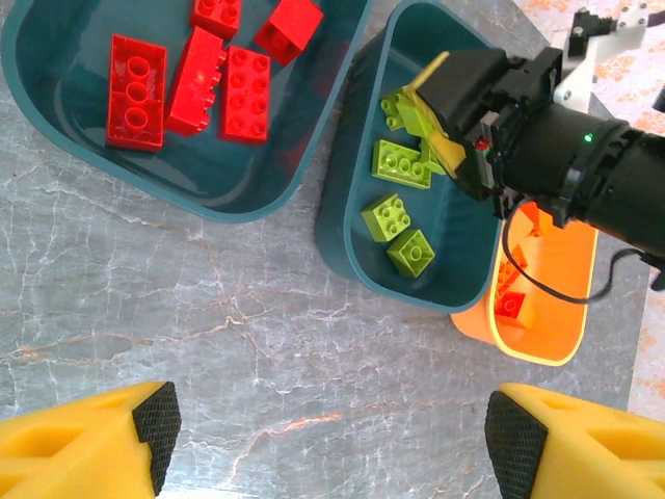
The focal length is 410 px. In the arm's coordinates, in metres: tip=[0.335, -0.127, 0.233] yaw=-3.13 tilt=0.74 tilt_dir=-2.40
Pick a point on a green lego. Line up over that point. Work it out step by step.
Green lego: pixel (387, 218)
Spot straight below the gripper: (155, 306)
Error right in the picture: about 0.183 m
Error up in the picture: about 0.065 m
Picture right, in the arm's axes = (cos(yaw), sin(yaw)) = (cos(-3.13), sin(-3.13)) = (-1.000, -0.012)
Picture up, in the arm's axes = (-sin(yaw), cos(yaw)) = (0.012, -1.000)
Move = error right * picture right + error up * picture up = 0.183 * (-1.000, -0.012) + 0.065 * (0.012, -1.000) = (-0.182, -0.067) m
New position = tip + move = (0.335, -0.127) + (-0.182, -0.067) = (0.153, -0.194) m
Distance to move = sqrt((-0.182)^2 + (-0.067)^2) = 0.194 m
Lined up before moving (within 0.02 m)? 0.194 >= 0.02, so no
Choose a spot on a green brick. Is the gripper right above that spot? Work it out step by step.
Green brick: pixel (398, 165)
Spot straight below the gripper: (155, 306)
Error right in the picture: about 0.206 m
Error up in the picture: about 0.115 m
Picture right, in the arm's axes = (cos(yaw), sin(yaw)) = (cos(-3.13), sin(-3.13)) = (-1.000, -0.012)
Picture up, in the arm's axes = (-sin(yaw), cos(yaw)) = (0.012, -1.000)
Move = error right * picture right + error up * picture up = 0.206 * (-1.000, -0.012) + 0.115 * (0.012, -1.000) = (-0.205, -0.117) m
New position = tip + move = (0.335, -0.127) + (-0.205, -0.117) = (0.130, -0.244) m
Distance to move = sqrt((-0.205)^2 + (-0.117)^2) = 0.236 m
Lined up (within 0.02 m)? 0.236 >= 0.02, so no
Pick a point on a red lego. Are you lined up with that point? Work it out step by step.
Red lego: pixel (137, 78)
Spot straight below the gripper: (155, 306)
Error right in the picture: about -0.014 m
Error up in the picture: about 0.144 m
Picture right, in the arm's axes = (cos(yaw), sin(yaw)) = (cos(-3.13), sin(-3.13)) = (-1.000, -0.012)
Picture up, in the arm's axes = (-sin(yaw), cos(yaw)) = (0.012, -1.000)
Move = error right * picture right + error up * picture up = -0.014 * (-1.000, -0.012) + 0.144 * (0.012, -1.000) = (0.016, -0.144) m
New position = tip + move = (0.335, -0.127) + (0.016, -0.144) = (0.351, -0.271) m
Distance to move = sqrt(0.016^2 + (-0.144)^2) = 0.145 m
Lined up (within 0.02 m)? 0.145 >= 0.02, so no
